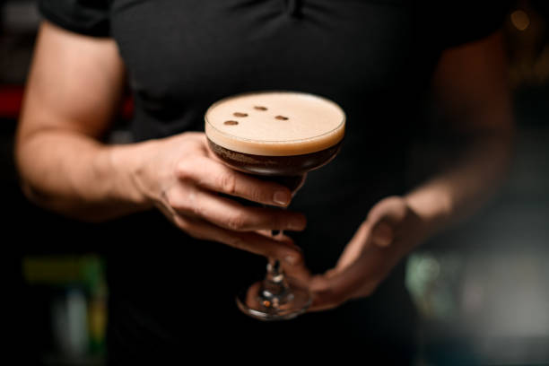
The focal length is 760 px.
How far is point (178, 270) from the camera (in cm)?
60.3
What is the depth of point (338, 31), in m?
0.539
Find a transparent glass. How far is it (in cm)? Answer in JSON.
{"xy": [292, 177], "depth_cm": 50.4}
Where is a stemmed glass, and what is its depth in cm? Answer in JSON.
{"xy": [278, 170], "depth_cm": 46.7}
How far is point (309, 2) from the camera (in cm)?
53.2
